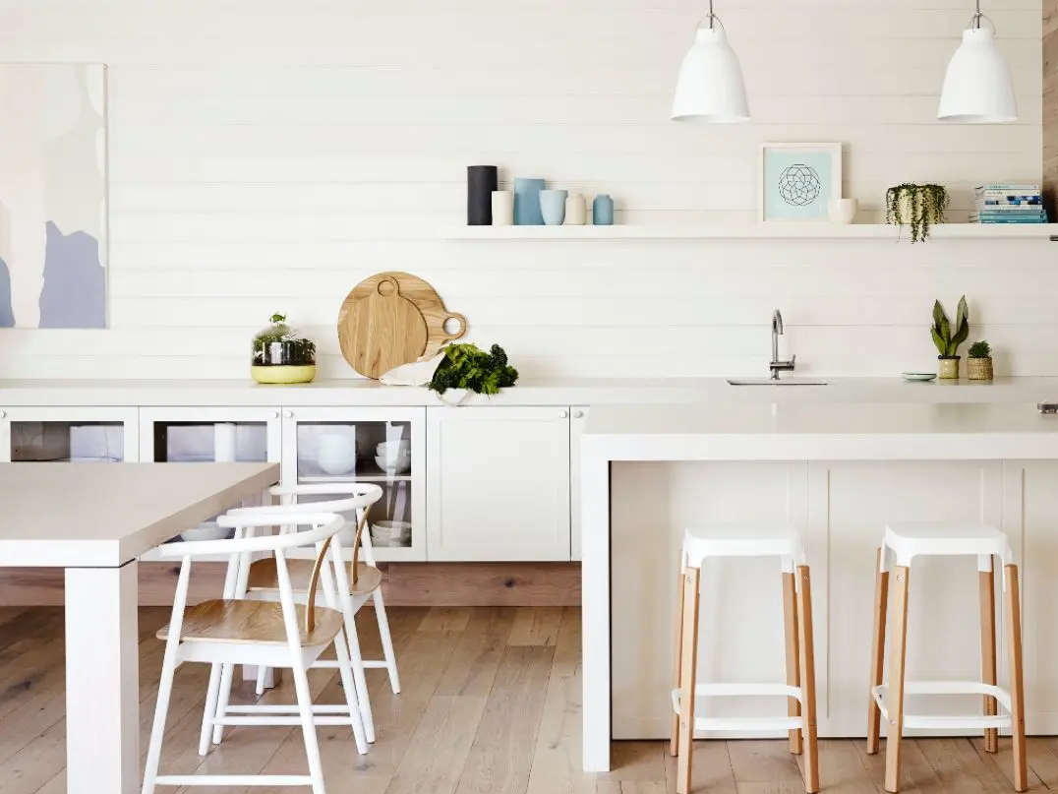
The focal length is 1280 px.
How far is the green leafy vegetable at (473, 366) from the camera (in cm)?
499.6
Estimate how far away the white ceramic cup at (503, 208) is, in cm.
524.6
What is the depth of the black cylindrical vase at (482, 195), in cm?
528.1
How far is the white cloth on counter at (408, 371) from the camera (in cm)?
517.6
